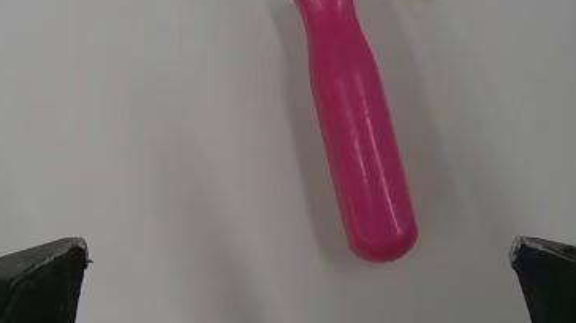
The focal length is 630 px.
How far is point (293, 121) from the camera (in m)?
0.19
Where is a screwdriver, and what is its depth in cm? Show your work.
Position in the image: (360, 140)
Edge pixels: (308, 45), (363, 31)
Apparent span = √((363 − 308)² + (45 − 31)²) = 57 px
Actual span ≈ 1.6 cm
Distance from the camera = focal length × actual span ÷ apparent span = 630 × 1.6 ÷ 57 = 17.7 cm
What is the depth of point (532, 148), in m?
0.18
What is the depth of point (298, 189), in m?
0.19
